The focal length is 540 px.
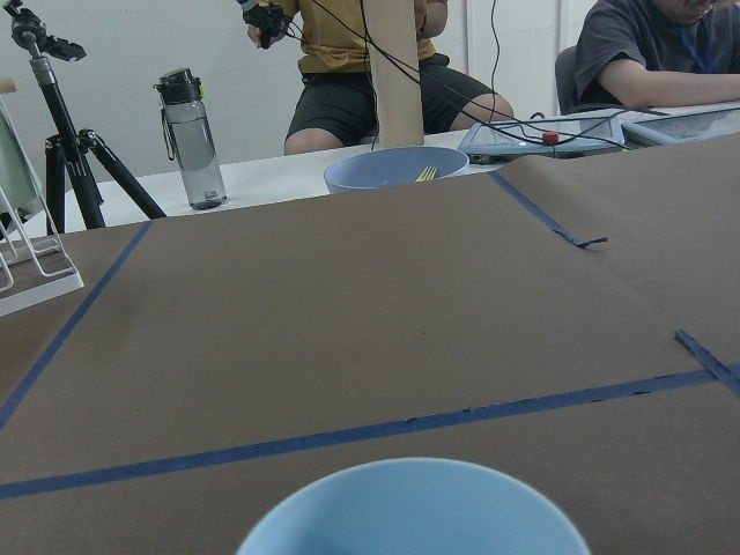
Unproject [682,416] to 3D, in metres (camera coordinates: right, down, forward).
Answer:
(0.151, 0.066, 0.259)

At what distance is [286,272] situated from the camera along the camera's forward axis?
45.8 centimetres

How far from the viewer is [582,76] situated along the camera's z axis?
55.15 inches

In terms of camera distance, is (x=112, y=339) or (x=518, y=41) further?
(x=518, y=41)

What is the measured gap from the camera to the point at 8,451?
0.295m

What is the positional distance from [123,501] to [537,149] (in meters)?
0.883

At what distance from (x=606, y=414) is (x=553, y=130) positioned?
0.900 m

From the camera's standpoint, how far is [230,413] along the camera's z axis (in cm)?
30.2

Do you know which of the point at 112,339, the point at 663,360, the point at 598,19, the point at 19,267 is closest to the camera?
the point at 663,360

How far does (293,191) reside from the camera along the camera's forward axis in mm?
1000

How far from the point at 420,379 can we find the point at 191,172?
749 millimetres

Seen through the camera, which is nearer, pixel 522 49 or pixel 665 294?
pixel 665 294

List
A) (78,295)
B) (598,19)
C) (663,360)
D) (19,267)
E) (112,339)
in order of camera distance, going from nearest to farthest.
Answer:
(663,360) < (112,339) < (78,295) < (19,267) < (598,19)

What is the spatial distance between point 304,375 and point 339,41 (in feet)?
4.467

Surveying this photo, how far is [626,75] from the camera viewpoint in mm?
1281

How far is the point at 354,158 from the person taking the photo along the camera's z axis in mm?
792

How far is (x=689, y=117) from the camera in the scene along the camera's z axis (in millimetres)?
1030

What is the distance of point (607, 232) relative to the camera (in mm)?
451

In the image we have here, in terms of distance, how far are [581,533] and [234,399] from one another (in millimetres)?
194

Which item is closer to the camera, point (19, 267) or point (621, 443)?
point (621, 443)

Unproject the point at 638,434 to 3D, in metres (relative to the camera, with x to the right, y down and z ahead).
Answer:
(0.126, 0.072, 0.253)

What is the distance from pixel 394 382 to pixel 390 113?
0.958m

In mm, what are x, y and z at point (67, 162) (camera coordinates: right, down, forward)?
(-397, -155, 703)
